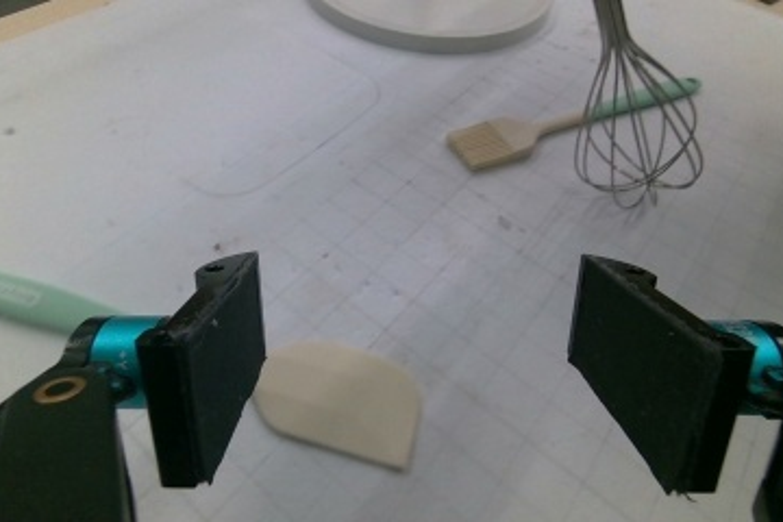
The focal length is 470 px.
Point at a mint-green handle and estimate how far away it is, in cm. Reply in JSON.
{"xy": [5, 294], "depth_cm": 20.0}
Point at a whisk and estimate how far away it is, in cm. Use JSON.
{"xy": [636, 146], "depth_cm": 29.2}
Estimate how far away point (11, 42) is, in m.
0.320
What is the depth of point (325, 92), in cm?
30.5
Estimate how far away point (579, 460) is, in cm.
18.0
